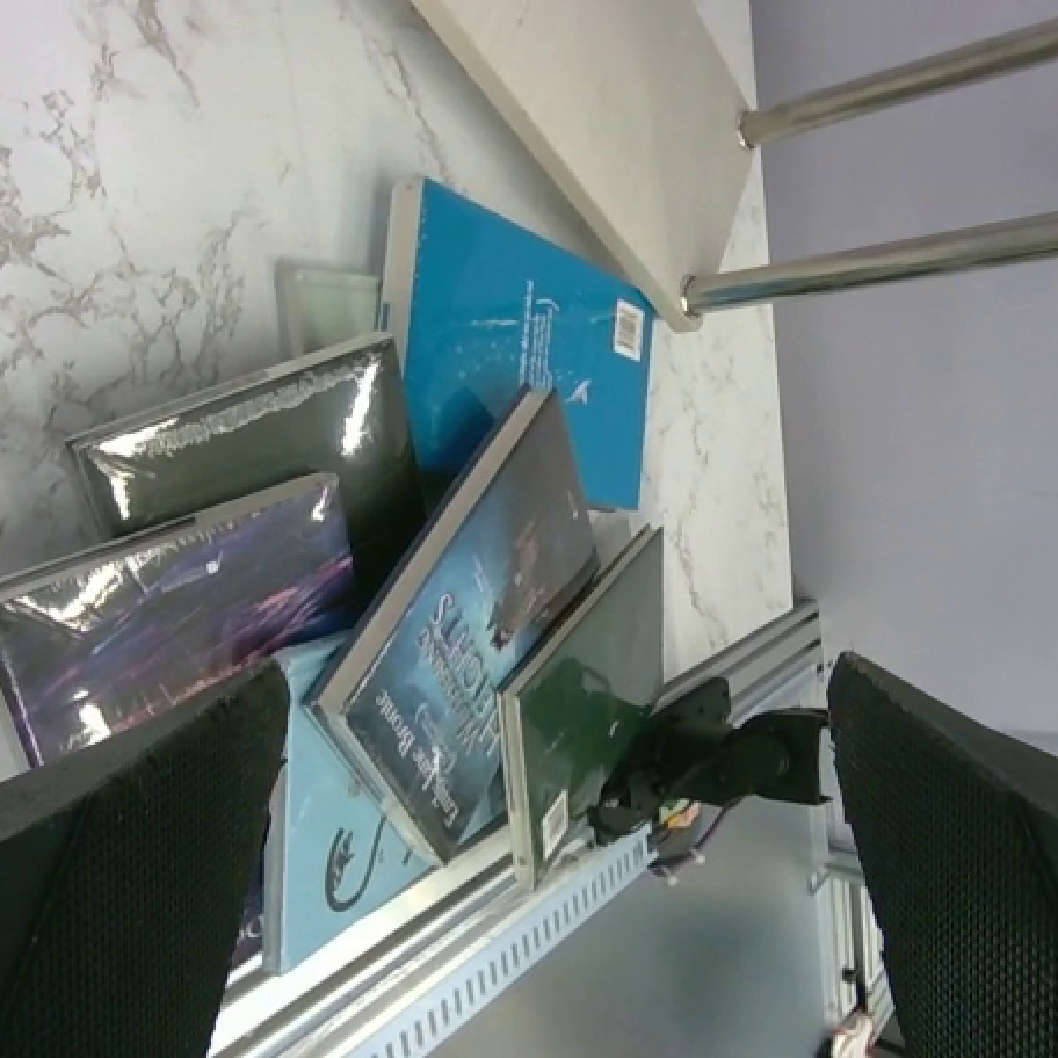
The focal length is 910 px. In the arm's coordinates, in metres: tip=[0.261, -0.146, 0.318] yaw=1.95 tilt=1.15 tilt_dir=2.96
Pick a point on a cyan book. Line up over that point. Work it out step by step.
Cyan book: pixel (504, 558)
Going straight down, the gripper lands at: (11, 618)
Offset right in the image ≈ 0.228 m
Offset up in the image ≈ 0.020 m
Image right, in the arm's axes = (cos(yaw), sin(yaw)) = (cos(1.95), sin(1.95)) = (-0.370, 0.929)
Image up, in the arm's axes = (-sin(yaw), cos(yaw)) = (-0.929, -0.370)
Move = offset right · image right + offset up · image up = 0.228 · (-0.370, 0.929) + 0.020 · (-0.929, -0.370) = (-0.103, 0.204) m
Goal = tip + move = (0.261, -0.146) + (-0.103, 0.204) = (0.158, 0.058) m
Distance to move = √((-0.103)² + 0.204²) = 0.229 m
Already lined up (within 0.02 m)? 0.229 ≥ 0.02, so no
